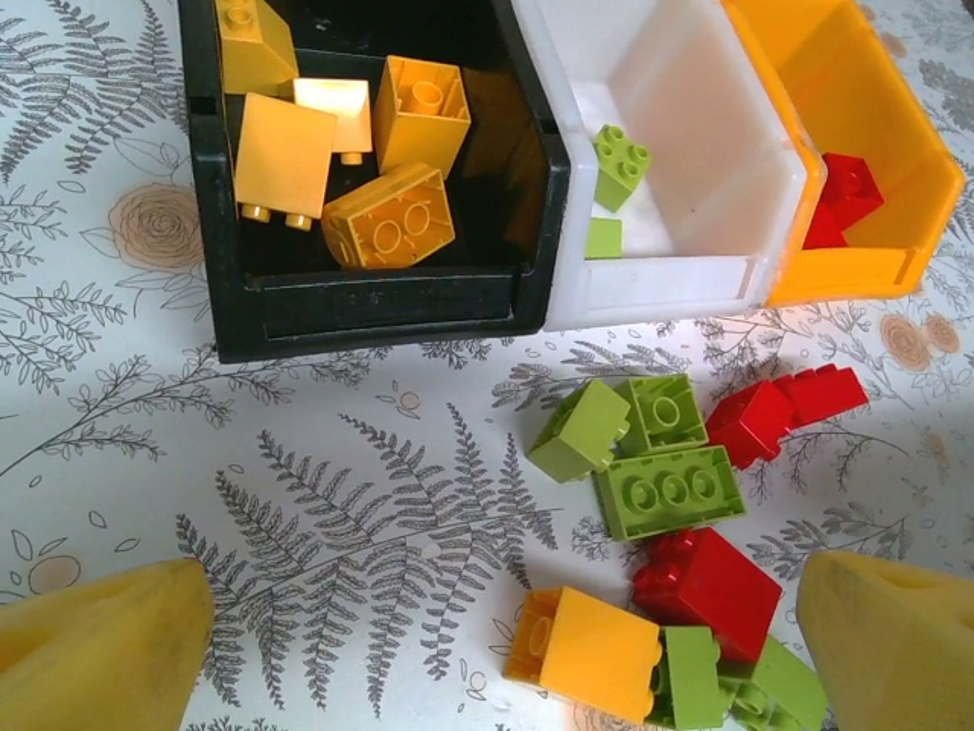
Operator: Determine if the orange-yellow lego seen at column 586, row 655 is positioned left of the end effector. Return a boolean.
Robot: False
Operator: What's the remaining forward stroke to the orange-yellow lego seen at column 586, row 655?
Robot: 6.1 cm or so.
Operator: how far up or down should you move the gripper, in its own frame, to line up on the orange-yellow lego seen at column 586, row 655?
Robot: Move 9.4 cm down.
